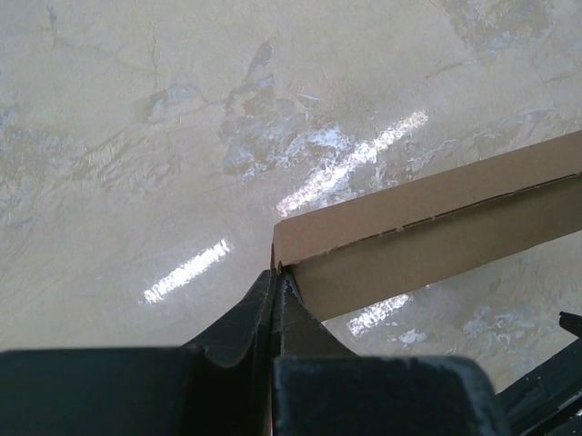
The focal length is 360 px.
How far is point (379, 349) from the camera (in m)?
0.28
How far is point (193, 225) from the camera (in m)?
0.29
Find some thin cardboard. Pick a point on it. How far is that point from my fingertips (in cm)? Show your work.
Where the fingertips would meet: pixel (277, 279), depth ≈ 14.8 cm
Thin cardboard: pixel (356, 253), depth ≈ 14.8 cm
Forward = object depth - fingertip depth = 14.8 - 14.8 = 0.0 cm
Right of the fingertips ≈ 3.3 cm
Down from the fingertips ≈ -1.1 cm
Total distance = √(forward² + right² + down²) = √(0.0² + 3.3² + (-1.1)²) = 3.5 cm
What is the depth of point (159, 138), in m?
0.29
